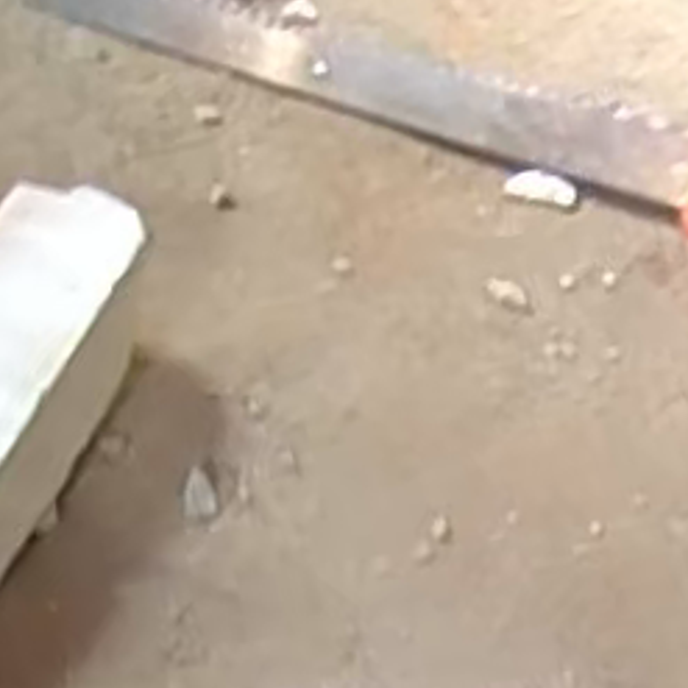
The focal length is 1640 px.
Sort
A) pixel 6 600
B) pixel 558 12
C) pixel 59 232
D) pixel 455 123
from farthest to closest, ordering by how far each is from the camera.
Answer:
pixel 558 12, pixel 455 123, pixel 59 232, pixel 6 600

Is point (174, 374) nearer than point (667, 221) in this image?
Yes

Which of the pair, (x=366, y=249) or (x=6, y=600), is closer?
(x=6, y=600)

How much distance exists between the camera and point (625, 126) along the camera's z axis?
3.078 feet

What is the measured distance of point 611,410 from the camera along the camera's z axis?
2.626 feet

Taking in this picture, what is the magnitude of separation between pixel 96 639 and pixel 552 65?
0.49 meters

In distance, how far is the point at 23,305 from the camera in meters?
0.69

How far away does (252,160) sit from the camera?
34.71 inches

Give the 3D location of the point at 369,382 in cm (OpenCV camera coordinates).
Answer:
(1.1, 1.8, 77.6)

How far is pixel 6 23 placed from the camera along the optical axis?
92.8 centimetres

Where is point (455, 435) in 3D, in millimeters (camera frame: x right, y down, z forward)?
(50, 41, 766)

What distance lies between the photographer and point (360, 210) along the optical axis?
0.86 m

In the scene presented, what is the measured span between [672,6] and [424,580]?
50.9 cm

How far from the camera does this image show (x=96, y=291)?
0.69m

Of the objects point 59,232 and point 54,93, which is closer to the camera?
point 59,232

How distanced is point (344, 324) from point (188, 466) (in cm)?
12.8

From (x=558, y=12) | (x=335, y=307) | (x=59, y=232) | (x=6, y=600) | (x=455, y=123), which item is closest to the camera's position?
(x=6, y=600)

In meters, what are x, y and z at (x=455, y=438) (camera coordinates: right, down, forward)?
(0.050, 0.043, 0.765)

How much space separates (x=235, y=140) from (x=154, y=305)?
146mm

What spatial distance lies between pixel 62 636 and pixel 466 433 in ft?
0.72

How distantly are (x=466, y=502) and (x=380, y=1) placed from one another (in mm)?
389

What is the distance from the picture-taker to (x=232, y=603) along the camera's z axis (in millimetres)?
672

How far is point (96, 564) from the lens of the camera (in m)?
0.67
